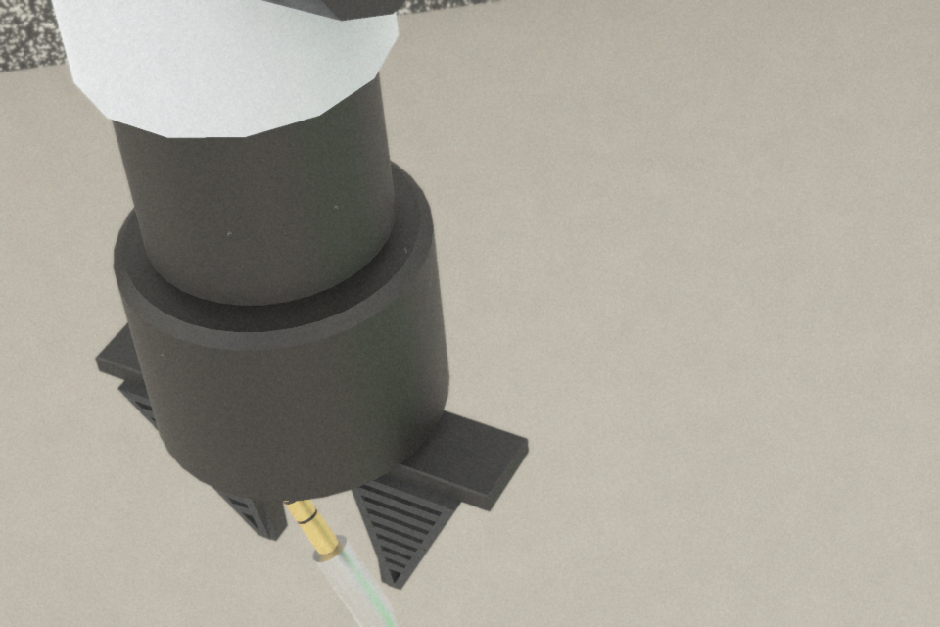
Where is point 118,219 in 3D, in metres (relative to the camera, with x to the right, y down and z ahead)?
(-0.454, -0.121, 2.282)

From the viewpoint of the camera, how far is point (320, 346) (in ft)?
1.267

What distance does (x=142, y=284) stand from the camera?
1.305ft

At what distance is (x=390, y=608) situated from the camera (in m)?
0.500

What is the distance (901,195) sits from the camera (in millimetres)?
2294

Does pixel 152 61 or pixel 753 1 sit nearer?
pixel 152 61

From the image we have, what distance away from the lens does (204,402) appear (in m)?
0.400

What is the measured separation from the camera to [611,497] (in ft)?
6.223

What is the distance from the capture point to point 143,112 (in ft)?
1.140

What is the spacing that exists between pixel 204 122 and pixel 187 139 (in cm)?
1.1

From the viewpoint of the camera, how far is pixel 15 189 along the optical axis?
2.335 m

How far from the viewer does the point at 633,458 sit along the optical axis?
6.364 ft

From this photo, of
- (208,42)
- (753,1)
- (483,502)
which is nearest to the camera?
(208,42)

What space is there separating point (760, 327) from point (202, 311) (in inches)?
69.25

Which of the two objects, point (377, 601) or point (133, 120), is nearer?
point (133, 120)

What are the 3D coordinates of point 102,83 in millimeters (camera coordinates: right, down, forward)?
(-73, -45, 348)

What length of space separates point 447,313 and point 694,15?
0.767 metres

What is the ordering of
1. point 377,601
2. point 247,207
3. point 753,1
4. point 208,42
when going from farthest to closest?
point 753,1
point 377,601
point 247,207
point 208,42

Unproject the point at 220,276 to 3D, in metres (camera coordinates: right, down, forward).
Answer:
(-0.054, -0.008, 0.381)

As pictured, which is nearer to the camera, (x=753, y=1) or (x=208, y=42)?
(x=208, y=42)

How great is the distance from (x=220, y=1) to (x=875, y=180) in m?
2.079

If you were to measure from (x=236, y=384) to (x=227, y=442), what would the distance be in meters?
0.021

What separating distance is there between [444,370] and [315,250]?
0.065 meters
